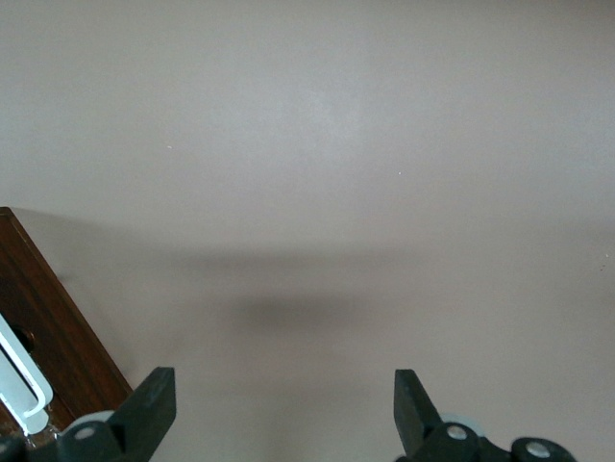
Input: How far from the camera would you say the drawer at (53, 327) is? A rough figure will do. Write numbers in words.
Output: Five hundred fourteen millimetres.
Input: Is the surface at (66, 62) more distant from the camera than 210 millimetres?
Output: Yes.
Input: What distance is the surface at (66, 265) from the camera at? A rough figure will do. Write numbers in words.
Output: Five hundred sixty millimetres.
